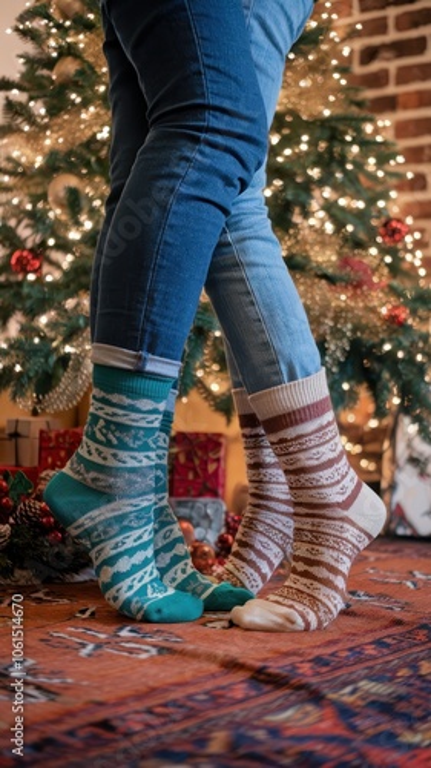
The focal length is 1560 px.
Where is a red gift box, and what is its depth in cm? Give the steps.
Pixel: (198, 464)
Opposite edges: (195, 496), (200, 432)
Apparent size = sqrt((200 - 195)**2 + (496 - 432)**2) = 64 px
True size ~ 12.8 cm
Depth = focal length * true size / apparent size = 1560 * 12.8 / 64 = 312.0 cm
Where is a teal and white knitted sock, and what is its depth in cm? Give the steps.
Pixel: (121, 495)
Opposite edges: (103, 366), (134, 618)
Apparent size = sqrt((134 - 103)**2 + (618 - 366)**2) = 254 px
True size ~ 28.7 cm
Depth = focal length * true size / apparent size = 1560 * 28.7 / 254 = 176.3 cm
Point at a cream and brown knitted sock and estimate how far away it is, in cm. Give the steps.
Pixel: (318, 509)
Opposite edges: (312, 377), (312, 628)
Apparent size = 628 - 377 = 251 px
True size ~ 29.5 cm
Depth = focal length * true size / apparent size = 1560 * 29.5 / 251 = 183.3 cm
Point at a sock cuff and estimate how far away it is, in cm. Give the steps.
Pixel: (131, 383)
Opposite edges: (94, 375), (169, 390)
Apparent size = sqrt((169 - 94)**2 + (390 - 375)**2) = 76 px
True size ~ 8.5 cm
Depth = focal length * true size / apparent size = 1560 * 8.5 / 76 = 174.5 cm
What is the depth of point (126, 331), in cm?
172.1
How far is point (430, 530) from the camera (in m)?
3.197
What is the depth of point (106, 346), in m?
1.734
